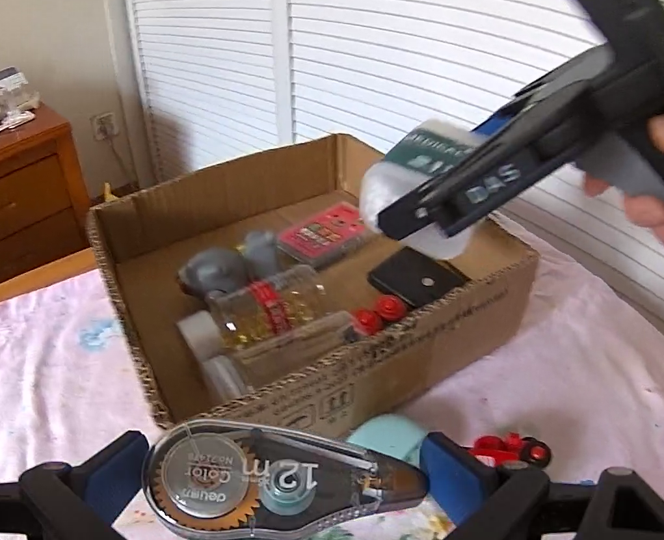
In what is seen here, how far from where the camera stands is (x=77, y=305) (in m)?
0.374

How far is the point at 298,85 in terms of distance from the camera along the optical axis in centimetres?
83.3

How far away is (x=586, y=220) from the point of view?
0.541 metres

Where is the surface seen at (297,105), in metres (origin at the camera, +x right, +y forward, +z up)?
(-0.058, 0.857, 0.304)

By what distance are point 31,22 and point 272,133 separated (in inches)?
33.74

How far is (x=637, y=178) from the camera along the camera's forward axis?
18.6cm

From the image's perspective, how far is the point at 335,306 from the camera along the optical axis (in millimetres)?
352

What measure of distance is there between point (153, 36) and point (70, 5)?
30.2cm

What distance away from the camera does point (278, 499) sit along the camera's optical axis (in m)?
0.127

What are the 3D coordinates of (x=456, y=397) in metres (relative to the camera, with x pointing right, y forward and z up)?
(0.084, 0.308, -0.083)

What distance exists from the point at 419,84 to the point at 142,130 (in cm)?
113.3

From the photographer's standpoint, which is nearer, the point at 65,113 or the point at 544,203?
the point at 544,203

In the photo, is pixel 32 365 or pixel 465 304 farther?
pixel 32 365

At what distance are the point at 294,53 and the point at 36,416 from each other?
720mm

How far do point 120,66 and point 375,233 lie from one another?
1.310 meters

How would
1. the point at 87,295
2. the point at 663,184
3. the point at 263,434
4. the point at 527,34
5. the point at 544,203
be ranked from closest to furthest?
1. the point at 263,434
2. the point at 663,184
3. the point at 87,295
4. the point at 527,34
5. the point at 544,203

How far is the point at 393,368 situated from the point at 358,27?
0.588 m

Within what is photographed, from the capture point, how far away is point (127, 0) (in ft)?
3.985

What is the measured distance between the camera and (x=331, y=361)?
0.230 meters

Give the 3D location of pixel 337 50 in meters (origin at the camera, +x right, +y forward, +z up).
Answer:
(0.015, 0.726, 0.354)

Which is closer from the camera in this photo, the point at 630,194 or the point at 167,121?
the point at 630,194

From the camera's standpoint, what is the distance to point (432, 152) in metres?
0.257

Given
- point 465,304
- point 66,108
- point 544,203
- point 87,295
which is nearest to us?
point 465,304
